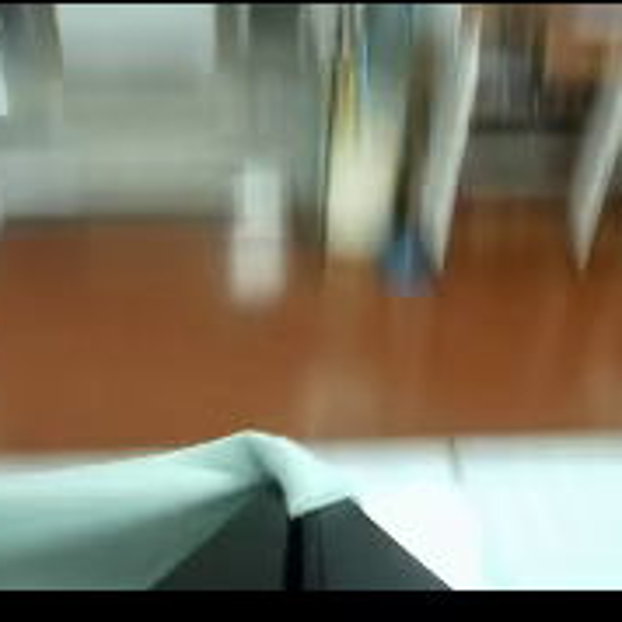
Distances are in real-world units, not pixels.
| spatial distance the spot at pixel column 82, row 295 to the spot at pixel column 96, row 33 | 0.6m |
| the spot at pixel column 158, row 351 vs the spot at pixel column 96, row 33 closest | The spot at pixel column 158, row 351 |
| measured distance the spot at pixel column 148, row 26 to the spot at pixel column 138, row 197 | 0.5m |
